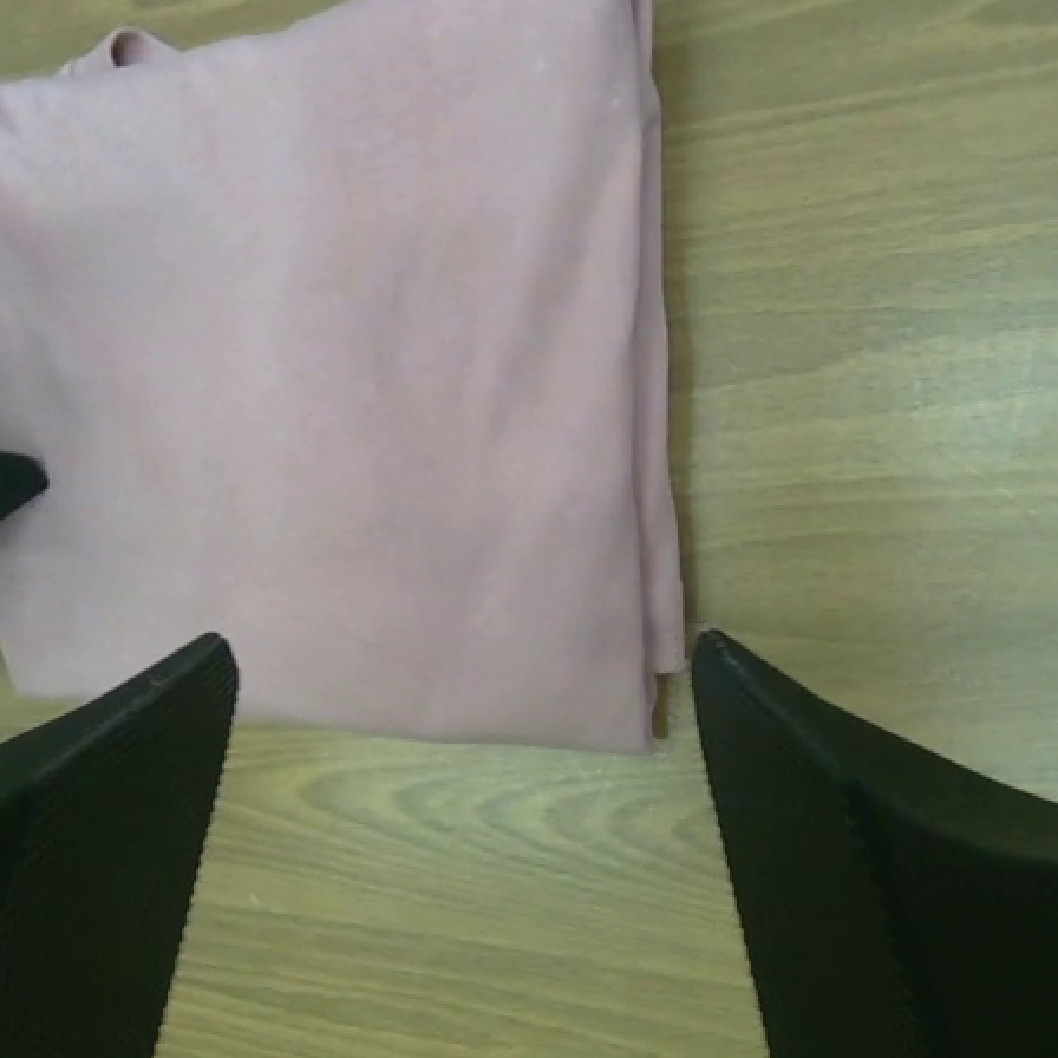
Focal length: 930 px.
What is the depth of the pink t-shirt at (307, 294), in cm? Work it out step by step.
Physical size ≈ 20.7 cm
Opposite edges: (295, 25), (328, 723)
Apparent size = √((328 − 295)² + (723 − 25)²) = 699 px
Distance = focal length × physical size / apparent size = 930 × 20.7 / 699 = 27.5 cm
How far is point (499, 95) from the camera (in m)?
0.243
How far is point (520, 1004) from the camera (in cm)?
28.5
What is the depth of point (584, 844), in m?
0.274
